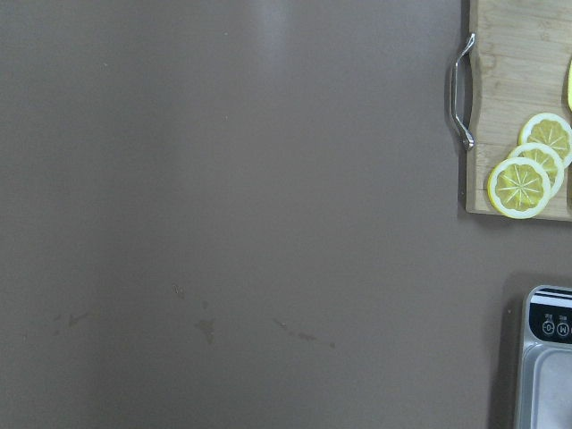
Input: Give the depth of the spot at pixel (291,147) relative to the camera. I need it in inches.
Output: 15.4 inches
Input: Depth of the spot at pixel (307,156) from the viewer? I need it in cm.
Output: 39.1 centimetres
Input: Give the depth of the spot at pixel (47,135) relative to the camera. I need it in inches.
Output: 14.4 inches
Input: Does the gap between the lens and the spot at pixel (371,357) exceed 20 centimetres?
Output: yes
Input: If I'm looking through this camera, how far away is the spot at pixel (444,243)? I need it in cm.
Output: 39.8 centimetres
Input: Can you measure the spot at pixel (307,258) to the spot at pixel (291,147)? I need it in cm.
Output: 10.5 centimetres
